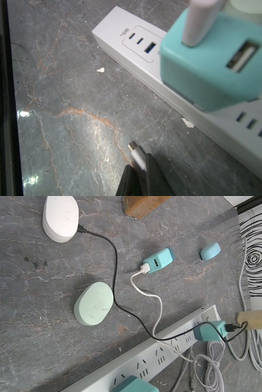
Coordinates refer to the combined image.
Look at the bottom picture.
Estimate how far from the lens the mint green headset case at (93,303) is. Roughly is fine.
22 centimeters

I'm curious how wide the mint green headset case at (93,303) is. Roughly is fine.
4 centimeters

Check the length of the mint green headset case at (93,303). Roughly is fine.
6 centimeters

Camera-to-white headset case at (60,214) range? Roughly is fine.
21 centimeters

